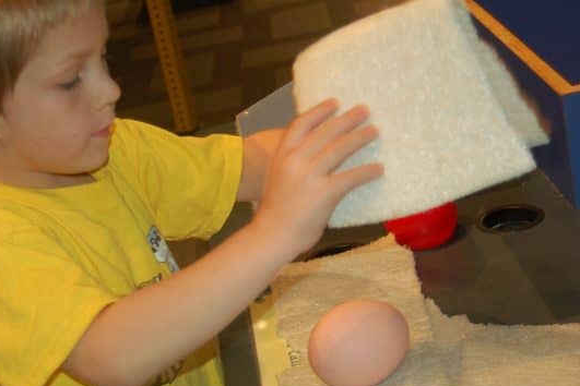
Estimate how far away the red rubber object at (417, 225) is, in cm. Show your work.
Opposite edges: (387, 231), (457, 209)
Real size: about 6.6 cm
Size in the image = sqrt((457 - 387)^2 + (231 - 209)^2) = 73 px
Focal length: about 1070 px
Depth = focal length * real size / size in the image = 1070 * 6.6 / 73 = 96.7 cm
